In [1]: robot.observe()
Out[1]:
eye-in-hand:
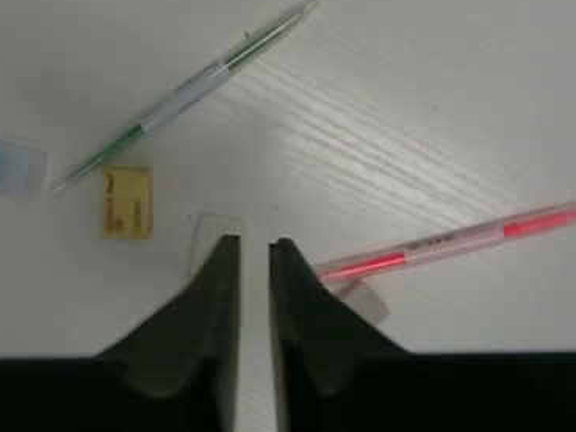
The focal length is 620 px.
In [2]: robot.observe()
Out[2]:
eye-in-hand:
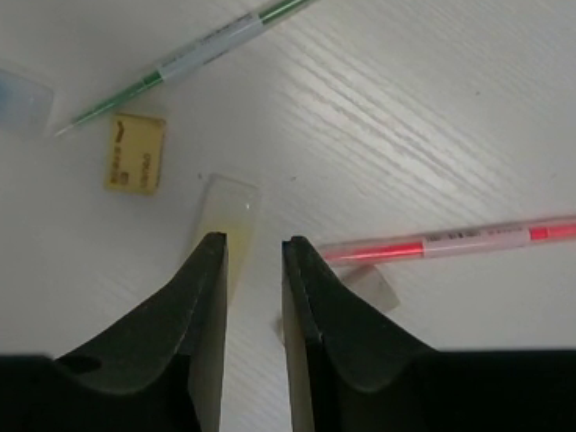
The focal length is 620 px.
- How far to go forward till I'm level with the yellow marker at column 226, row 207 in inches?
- 3.3 in
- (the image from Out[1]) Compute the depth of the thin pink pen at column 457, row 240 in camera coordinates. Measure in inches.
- 11.6 in
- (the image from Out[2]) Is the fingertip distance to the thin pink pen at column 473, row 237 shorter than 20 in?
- yes
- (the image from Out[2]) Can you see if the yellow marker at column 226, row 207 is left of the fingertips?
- yes
